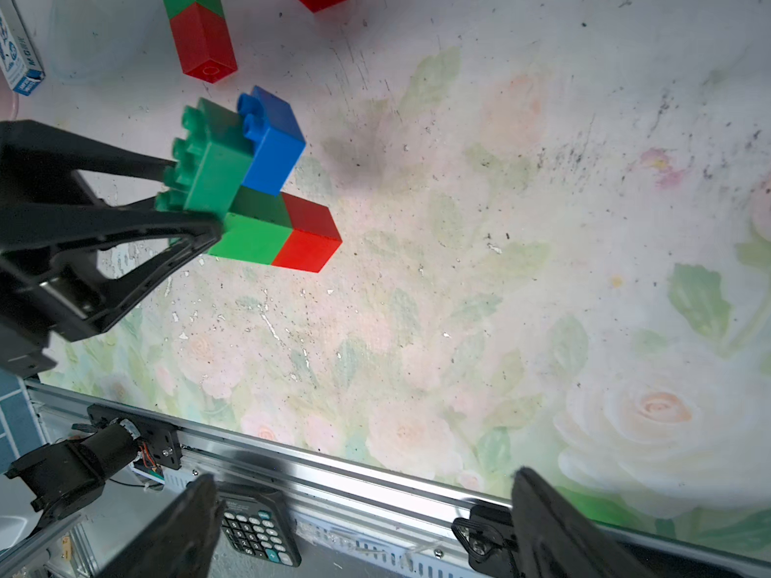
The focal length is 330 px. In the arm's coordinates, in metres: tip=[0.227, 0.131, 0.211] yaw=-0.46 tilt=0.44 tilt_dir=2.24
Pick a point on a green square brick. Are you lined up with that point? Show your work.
Green square brick: at (256, 223)
Going straight down, the gripper lands at: (455, 294)
Gap right in the image ≈ -0.086 m
Gap up in the image ≈ 0.061 m
Image right, in the arm's axes = (cos(yaw), sin(yaw)) = (cos(-0.46), sin(-0.46)) = (0.896, -0.444)
Image up, in the arm's axes = (-sin(yaw), cos(yaw)) = (0.444, 0.896)
Move = gap right × image right + gap up × image up = -0.086 × (0.896, -0.444) + 0.061 × (0.444, 0.896) = (-0.050, 0.093) m
New position = tip + move = (0.227, 0.131) + (-0.050, 0.093) = (0.177, 0.224) m
Length of the move = √((-0.050)² + 0.093²) = 0.106 m
Lined up (within 0.02 m)? 0.106 ≥ 0.02, so no
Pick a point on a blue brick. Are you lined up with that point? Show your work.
Blue brick: at (269, 127)
Going straight down, the gripper lands at: (455, 294)
Gap right in the image ≈ -0.064 m
Gap up in the image ≈ 0.099 m
Image right, in the arm's axes = (cos(yaw), sin(yaw)) = (cos(-0.46), sin(-0.46)) = (0.896, -0.444)
Image up, in the arm's axes = (-sin(yaw), cos(yaw)) = (0.444, 0.896)
Move = gap right × image right + gap up × image up = -0.064 × (0.896, -0.444) + 0.099 × (0.444, 0.896) = (-0.013, 0.117) m
New position = tip + move = (0.227, 0.131) + (-0.013, 0.117) = (0.214, 0.248) m
Length of the move = √((-0.013)² + 0.117²) = 0.118 m
Lined up (within 0.02 m)? 0.118 ≥ 0.02, so no
